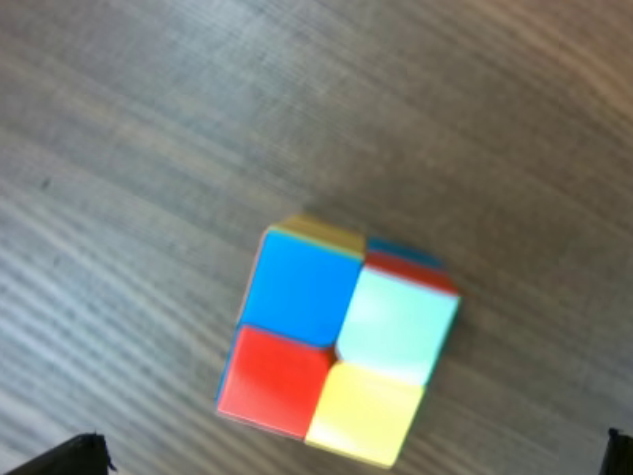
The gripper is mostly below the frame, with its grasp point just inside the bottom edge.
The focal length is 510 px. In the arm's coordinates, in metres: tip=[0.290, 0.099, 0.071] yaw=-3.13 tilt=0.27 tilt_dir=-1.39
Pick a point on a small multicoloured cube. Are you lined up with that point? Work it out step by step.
Small multicoloured cube: at (351, 300)
Spot straight below the gripper: (359, 388)
Gap right in the image ≈ -0.003 m
Gap up in the image ≈ 0.022 m
Image right, in the arm's axes = (cos(yaw), sin(yaw)) = (cos(-3.13), sin(-3.13)) = (-1.000, -0.012)
Image up, in the arm's axes = (-sin(yaw), cos(yaw)) = (0.012, -1.000)
Move = gap right × image right + gap up × image up = -0.003 × (-1.000, -0.012) + 0.022 × (0.012, -1.000) = (0.003, -0.022) m
New position = tip + move = (0.290, 0.099) + (0.003, -0.022) = (0.293, 0.077) m
Length of the move = √(0.003² + (-0.022)²) = 0.022 m
Lined up (within 0.02 m)? 0.022 ≥ 0.02, so no
